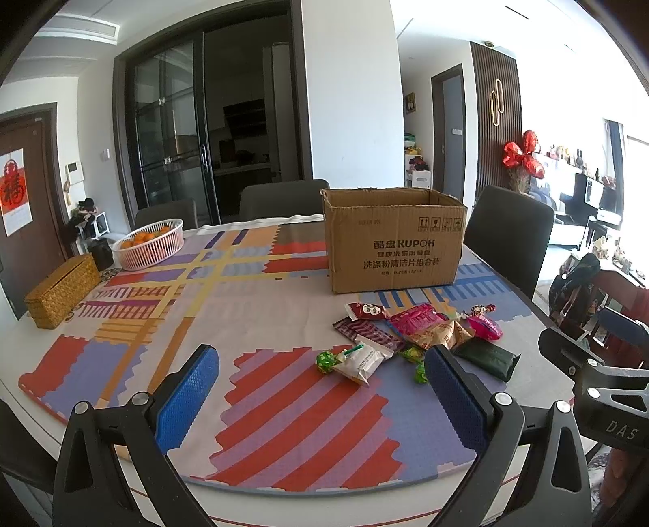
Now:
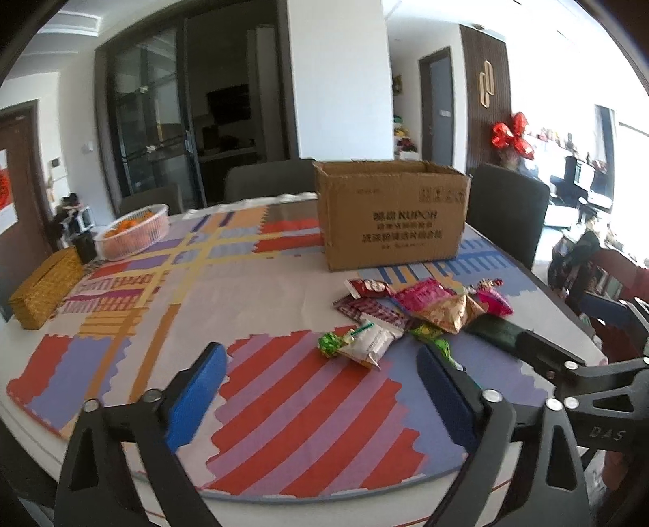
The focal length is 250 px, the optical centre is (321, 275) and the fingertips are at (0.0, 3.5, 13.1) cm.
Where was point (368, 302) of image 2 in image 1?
[365, 324]
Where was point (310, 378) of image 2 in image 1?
[307, 390]
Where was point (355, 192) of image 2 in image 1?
[357, 222]
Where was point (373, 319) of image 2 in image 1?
[367, 341]
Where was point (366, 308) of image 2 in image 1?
[362, 330]
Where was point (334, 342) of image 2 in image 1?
[330, 359]
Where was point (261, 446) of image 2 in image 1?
[259, 446]
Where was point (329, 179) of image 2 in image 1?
[333, 210]
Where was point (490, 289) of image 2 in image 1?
[480, 315]
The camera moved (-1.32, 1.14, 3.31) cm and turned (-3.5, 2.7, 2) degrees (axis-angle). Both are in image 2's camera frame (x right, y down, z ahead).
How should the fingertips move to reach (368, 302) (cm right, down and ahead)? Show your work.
Match in image 1: (365, 324)
Lens distortion: small
Without the rotation = (365, 324) rotated by (3.5, -2.7, -2) degrees = (354, 307)
Parallax in x = 354 - 368 = -14 px
Pixels from centre = 354 - 321 = 33 px
Depth = (focal length * move right - pixels from centre * move ahead) / parallax = (250 * (-1.32) - 33 * 3.31) / (-14) = (-330 - 109.23) / (-14) = -439.23 / (-14) = 31.4 cm
Right of the camera: about 6.1 cm
Down from the camera: about 3.4 cm
From the fingertips = (right, down, depth) - fingertips = (6.1, 3.4, 31.4) - (0.0, 3.5, 13.1) = (6.1, -0.1, 18.3) cm
Between the fingers? no
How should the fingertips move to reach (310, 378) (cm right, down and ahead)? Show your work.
Match in image 1: (307, 390)
Lens distortion: small
Without the rotation = (307, 390) rotated by (3.5, -2.7, -2) degrees = (299, 373)
Parallax in x = 299 - 310 = -11 px
Pixels from centre = 299 - 321 = -22 px
Depth = (focal length * move right - pixels from centre * move ahead) / parallax = (250 * (-1.32) - (-22) * 3.31) / (-11) = (-330 - (-72.82)) / (-11) = -257.18 / (-11) = 23.4 cm
Right of the camera: about -1.1 cm
Down from the camera: about 10.2 cm
From the fingertips = (right, down, depth) - fingertips = (-1.1, 10.2, 23.4) - (0.0, 3.5, 13.1) = (-1.1, 6.7, 10.3) cm
Between the fingers? no
